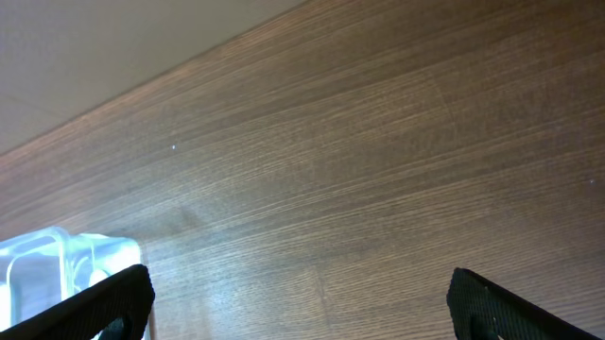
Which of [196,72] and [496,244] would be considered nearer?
[496,244]

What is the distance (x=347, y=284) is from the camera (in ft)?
0.953

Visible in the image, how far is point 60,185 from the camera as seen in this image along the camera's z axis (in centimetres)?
41.7

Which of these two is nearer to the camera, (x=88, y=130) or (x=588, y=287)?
(x=588, y=287)

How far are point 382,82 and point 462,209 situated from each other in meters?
0.148

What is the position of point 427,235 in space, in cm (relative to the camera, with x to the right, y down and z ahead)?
(11.7, 6.1, 28.0)

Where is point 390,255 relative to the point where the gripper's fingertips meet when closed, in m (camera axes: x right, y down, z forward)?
(0.085, 0.046, 0.190)

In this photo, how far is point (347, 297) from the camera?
288 mm

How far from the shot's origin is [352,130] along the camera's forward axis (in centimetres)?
32.0

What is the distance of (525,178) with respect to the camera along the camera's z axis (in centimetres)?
26.8

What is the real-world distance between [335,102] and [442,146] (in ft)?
0.385

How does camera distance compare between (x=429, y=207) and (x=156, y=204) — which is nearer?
(x=429, y=207)

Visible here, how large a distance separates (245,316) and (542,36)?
398mm

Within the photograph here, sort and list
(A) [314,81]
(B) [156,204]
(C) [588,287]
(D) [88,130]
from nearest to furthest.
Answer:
1. (C) [588,287]
2. (A) [314,81]
3. (B) [156,204]
4. (D) [88,130]

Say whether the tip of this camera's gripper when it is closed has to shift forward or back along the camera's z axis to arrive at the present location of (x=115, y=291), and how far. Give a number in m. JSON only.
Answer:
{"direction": "back", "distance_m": 0.018}

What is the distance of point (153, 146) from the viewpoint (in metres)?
0.386

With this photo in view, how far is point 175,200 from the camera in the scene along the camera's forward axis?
0.361 meters

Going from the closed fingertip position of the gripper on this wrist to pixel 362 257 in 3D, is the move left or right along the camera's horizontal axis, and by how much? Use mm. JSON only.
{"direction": "right", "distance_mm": 60}

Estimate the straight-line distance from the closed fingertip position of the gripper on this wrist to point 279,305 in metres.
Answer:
0.233

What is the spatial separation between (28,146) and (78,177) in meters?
0.118

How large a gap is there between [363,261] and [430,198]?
86 mm

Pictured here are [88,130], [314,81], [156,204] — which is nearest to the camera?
[314,81]

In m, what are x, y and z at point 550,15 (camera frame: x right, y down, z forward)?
(0.239, -0.146, 0.289)

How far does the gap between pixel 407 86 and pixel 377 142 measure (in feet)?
0.216

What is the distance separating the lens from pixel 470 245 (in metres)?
0.269

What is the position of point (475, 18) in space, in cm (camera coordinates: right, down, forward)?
(17.9, -15.3, 30.8)

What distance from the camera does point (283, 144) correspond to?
338 mm
